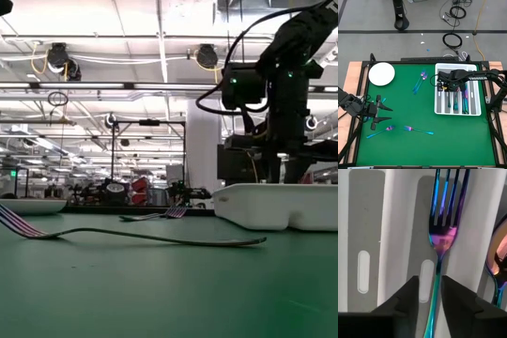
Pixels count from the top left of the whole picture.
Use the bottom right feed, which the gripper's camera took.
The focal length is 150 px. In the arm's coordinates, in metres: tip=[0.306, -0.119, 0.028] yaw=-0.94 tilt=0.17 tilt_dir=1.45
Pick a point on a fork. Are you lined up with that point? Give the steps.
Fork: at (442, 235)
Going straight down, the gripper lands at: (432, 268)
Error right in the image ≈ 0.008 m
Error up in the image ≈ 0.029 m
Image right, in the arm's axes = (cos(yaw), sin(yaw)) = (cos(-0.94), sin(-0.94)) = (0.590, -0.808)
Image up, in the arm's axes = (-sin(yaw), cos(yaw)) = (0.808, 0.590)
Move = error right * image right + error up * image up = 0.008 * (0.590, -0.808) + 0.029 * (0.808, 0.590) = (0.028, 0.011) m
New position = tip + move = (0.306, -0.119) + (0.028, 0.011) = (0.334, -0.108) m
Length of the move = sqrt(0.028^2 + 0.011^2) = 0.030 m
Lined up (within 0.02 m)? 0.030 >= 0.02, so no
